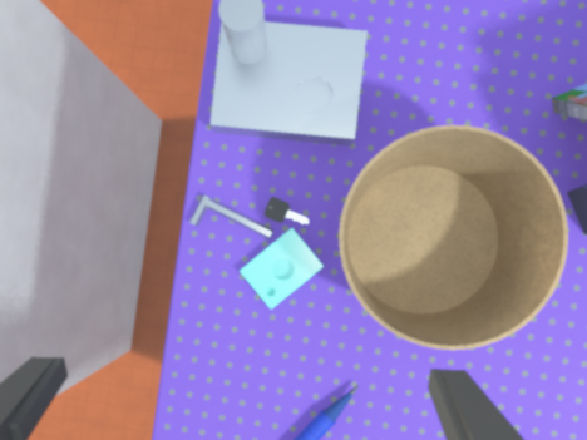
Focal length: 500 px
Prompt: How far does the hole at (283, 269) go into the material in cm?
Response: 0.7 cm

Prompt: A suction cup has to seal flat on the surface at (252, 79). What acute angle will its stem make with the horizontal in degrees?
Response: 90°

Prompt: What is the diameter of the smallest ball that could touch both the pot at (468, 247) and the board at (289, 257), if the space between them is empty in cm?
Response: 2.1 cm

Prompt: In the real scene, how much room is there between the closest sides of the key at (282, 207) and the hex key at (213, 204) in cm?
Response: 0.7 cm

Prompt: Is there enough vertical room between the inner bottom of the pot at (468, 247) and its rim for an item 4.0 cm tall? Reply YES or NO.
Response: YES

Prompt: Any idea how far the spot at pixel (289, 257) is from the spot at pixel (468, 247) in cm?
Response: 15.6 cm

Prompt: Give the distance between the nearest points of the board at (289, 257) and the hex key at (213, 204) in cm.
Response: 0.5 cm

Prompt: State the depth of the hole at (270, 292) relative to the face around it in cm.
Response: 0.6 cm

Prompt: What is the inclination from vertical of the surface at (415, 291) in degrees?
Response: 90°

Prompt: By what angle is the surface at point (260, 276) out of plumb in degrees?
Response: 90°

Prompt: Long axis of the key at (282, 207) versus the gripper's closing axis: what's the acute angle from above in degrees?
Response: 22°

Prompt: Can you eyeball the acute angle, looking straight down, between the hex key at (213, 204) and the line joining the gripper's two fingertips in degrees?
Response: 26°

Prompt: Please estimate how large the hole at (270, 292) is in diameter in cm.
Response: 0.8 cm

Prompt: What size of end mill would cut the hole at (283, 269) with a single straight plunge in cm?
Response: 1.9 cm

